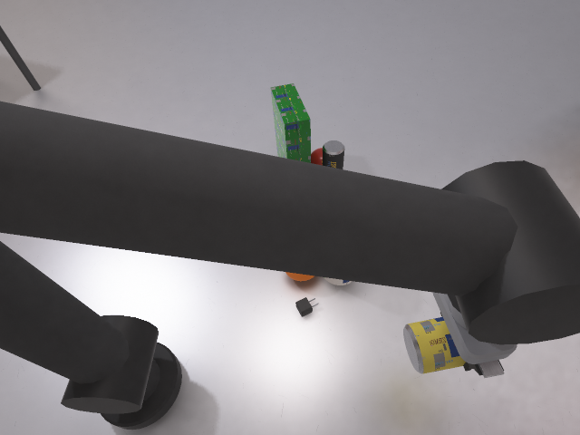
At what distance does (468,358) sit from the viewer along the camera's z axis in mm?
379

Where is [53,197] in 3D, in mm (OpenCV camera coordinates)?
(-134, -12, 196)

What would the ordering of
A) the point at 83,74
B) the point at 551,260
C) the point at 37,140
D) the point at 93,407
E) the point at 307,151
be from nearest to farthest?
the point at 37,140 < the point at 551,260 < the point at 93,407 < the point at 307,151 < the point at 83,74

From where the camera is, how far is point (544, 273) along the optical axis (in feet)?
0.755

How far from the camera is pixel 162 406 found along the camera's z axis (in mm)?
585

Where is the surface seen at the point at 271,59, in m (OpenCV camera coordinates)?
(-0.076, -0.645, 1.417)

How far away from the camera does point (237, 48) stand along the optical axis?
58.94 inches

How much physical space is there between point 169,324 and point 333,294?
1.127 feet

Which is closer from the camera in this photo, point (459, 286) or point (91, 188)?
point (91, 188)

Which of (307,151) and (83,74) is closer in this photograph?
(307,151)

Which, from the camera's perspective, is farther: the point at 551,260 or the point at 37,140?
the point at 551,260

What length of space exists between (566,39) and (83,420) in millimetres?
1972

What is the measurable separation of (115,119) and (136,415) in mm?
980

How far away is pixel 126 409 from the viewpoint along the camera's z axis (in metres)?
0.524

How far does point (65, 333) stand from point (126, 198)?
0.297m

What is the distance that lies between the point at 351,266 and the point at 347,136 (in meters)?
0.889

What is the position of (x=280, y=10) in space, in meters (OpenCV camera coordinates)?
(-0.048, -1.038, 1.742)

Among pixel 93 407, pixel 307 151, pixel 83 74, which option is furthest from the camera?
pixel 83 74

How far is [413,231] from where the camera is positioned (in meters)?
0.235

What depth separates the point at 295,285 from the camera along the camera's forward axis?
2.466ft

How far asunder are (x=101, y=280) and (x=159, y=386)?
0.312 metres

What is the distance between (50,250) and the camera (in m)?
0.851

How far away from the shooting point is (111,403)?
0.496m
